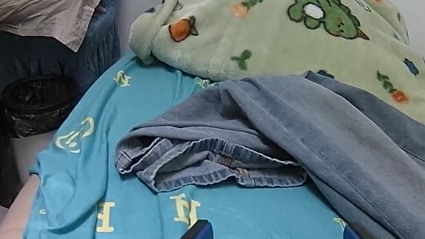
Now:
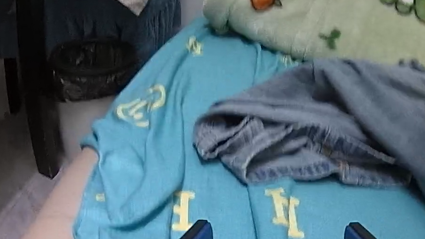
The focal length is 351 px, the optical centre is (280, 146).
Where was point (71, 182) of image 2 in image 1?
[21, 201]
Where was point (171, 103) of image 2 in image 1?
[99, 131]
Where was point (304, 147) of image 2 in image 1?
[207, 158]
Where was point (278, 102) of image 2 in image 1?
[188, 122]
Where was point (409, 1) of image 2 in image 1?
[318, 16]
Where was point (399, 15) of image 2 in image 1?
[308, 30]
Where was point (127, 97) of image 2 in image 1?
[65, 129]
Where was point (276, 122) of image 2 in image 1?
[182, 139]
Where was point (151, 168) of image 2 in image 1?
[80, 185]
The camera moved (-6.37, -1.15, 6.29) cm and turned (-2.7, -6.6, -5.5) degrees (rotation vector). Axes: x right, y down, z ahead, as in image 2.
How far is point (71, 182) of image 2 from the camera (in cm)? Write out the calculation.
Match in image 1: (21, 201)
Lens distortion: too large to triangulate
Estimated depth ~ 28.0 cm
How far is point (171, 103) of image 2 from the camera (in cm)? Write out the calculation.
Match in image 1: (99, 131)
Lens distortion: too large to triangulate
Estimated depth ~ 38.8 cm
